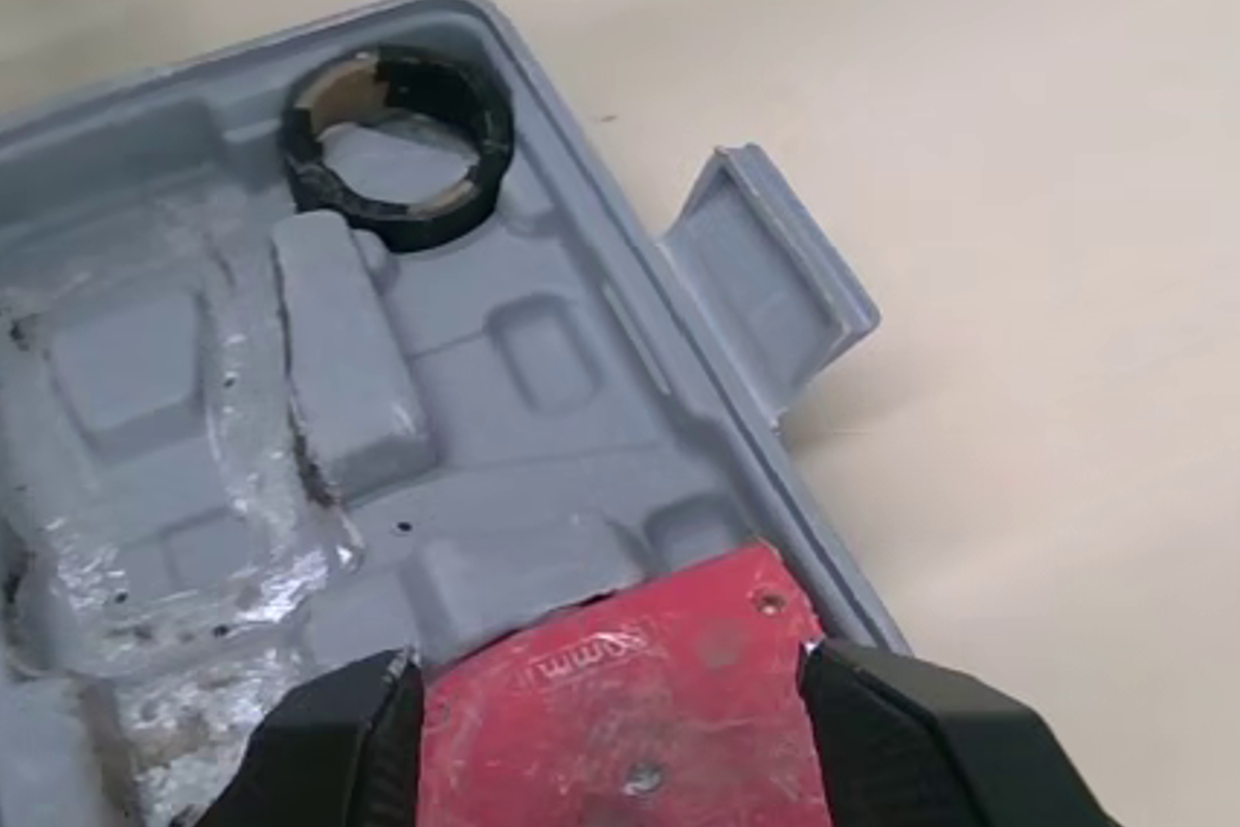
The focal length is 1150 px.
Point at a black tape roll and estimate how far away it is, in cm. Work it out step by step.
Pixel: (384, 79)
Endpoints: (288, 106), (498, 181)
Apparent size = √((498 − 288)² + (181 − 106)²) = 223 px
True size ≈ 4.3 cm
Depth = focal length × true size ÷ apparent size = 1150 × 4.3 ÷ 223 = 22.2 cm
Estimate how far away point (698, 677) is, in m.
0.15
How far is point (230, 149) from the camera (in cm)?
22.2
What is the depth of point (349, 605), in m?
0.17
